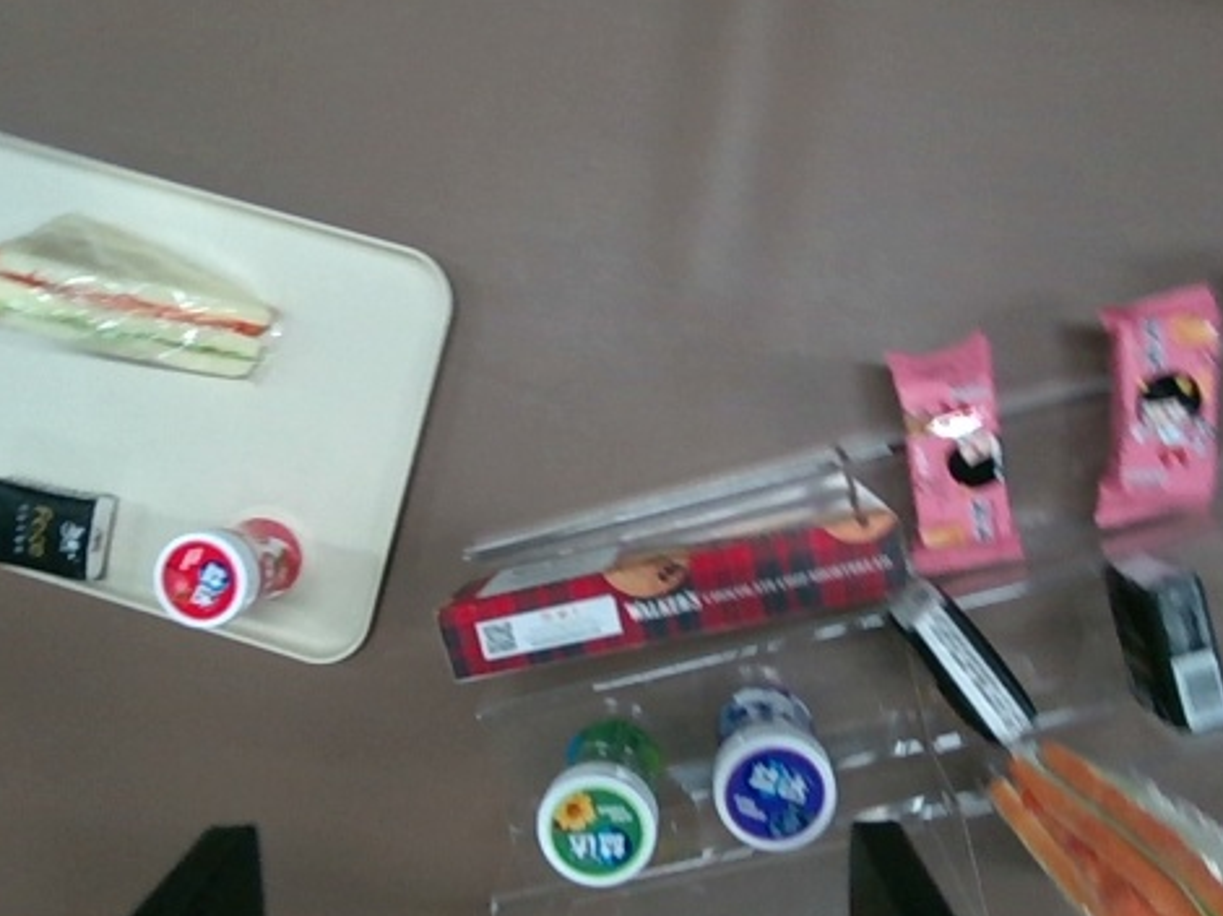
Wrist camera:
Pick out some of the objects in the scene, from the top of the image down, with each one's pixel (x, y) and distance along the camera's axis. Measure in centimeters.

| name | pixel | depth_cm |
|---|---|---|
| pink snack packet | [1164, 347] | 51.8 |
| pink snack packet | [948, 399] | 53.0 |
| white bottle red cap | [204, 581] | 55.9 |
| red plaid cookie box | [568, 607] | 51.0 |

